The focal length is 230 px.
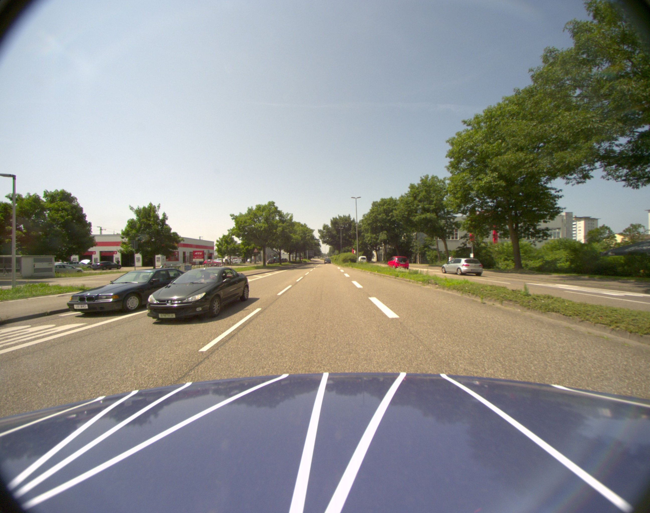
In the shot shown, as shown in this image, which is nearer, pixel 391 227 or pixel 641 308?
pixel 641 308

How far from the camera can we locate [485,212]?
74.8 feet

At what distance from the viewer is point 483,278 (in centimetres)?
1756

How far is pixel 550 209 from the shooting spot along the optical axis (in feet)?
63.8

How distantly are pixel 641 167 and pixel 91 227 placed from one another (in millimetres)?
47318

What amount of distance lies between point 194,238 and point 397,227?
52775 mm

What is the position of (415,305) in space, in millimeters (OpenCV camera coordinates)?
(2958, 1523, 7526)

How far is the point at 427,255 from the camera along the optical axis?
2130 inches

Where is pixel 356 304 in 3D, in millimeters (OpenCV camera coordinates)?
(1051, 1593, 7983)

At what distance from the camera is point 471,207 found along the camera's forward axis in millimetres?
22319

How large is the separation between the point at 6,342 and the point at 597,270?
35325 mm

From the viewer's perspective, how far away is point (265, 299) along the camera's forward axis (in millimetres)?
9678

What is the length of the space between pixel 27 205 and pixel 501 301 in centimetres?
3770

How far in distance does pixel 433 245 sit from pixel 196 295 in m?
55.7

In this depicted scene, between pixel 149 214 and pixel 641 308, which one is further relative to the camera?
pixel 149 214

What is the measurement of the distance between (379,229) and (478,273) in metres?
37.1

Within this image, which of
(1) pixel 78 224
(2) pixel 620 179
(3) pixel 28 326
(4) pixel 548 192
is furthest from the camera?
(1) pixel 78 224

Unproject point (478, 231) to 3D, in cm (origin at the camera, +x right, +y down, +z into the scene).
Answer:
(1820, -327, 2737)

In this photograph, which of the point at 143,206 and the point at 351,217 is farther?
the point at 351,217

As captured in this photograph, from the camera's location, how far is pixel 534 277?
55.6ft

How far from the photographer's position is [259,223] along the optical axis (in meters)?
40.2

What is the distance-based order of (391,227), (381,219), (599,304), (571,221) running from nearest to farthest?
1. (599,304)
2. (381,219)
3. (391,227)
4. (571,221)

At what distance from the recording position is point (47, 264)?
60.3 feet
